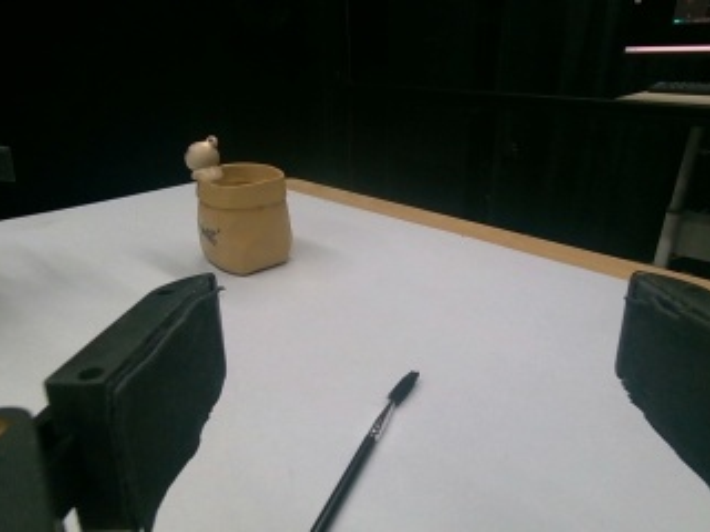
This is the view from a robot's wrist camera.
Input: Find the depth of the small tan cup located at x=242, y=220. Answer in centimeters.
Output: 38.2 centimeters
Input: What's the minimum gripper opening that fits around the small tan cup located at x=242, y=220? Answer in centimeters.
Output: 7.3 centimeters
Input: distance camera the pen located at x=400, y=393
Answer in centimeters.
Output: 25.8 centimeters
